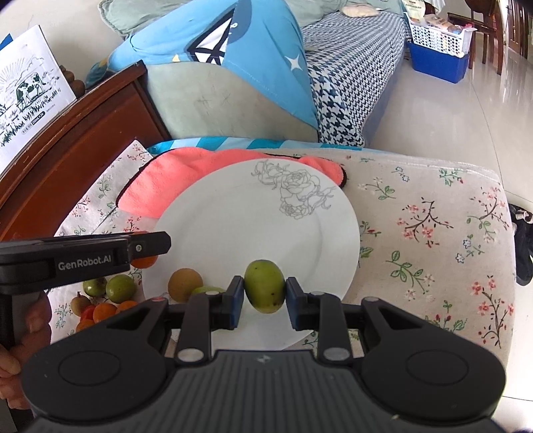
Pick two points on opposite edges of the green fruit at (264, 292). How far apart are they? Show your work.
Actual span ≈ 3.1 cm
Endpoints: (263, 260), (266, 313)
Span in pixels = √((266 − 263)² + (313 − 260)²) = 53 px
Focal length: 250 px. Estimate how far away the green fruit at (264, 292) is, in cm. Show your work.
Distance from the camera = focal length × actual span / span in pixels = 250 × 3.1 / 53 = 14.6 cm
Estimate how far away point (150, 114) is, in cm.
43.5
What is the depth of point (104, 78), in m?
0.437
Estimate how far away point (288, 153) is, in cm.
31.6
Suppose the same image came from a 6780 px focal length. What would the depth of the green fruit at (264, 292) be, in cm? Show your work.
Distance from the camera = focal length × actual span / span in pixels = 6780 × 3.1 / 53 = 396.6 cm
